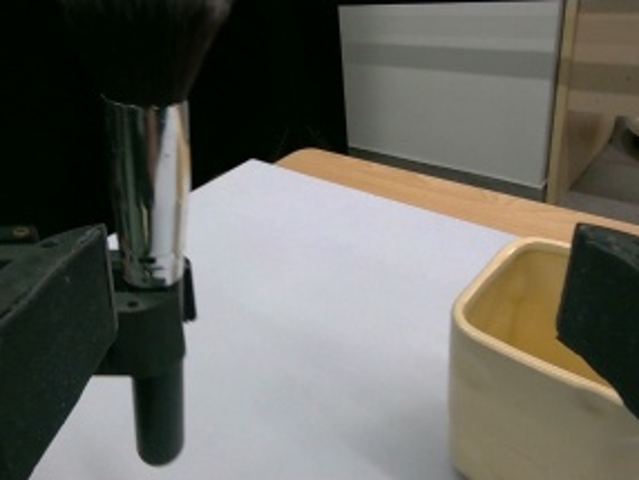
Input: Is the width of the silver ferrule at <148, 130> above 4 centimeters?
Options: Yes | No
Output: No
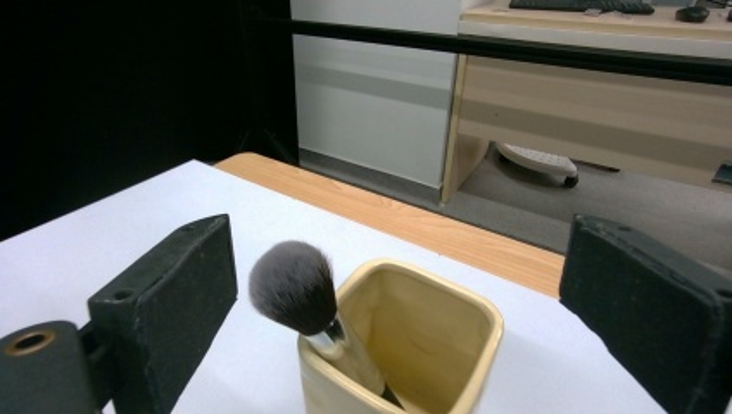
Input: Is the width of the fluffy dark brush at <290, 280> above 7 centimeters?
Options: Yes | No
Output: No
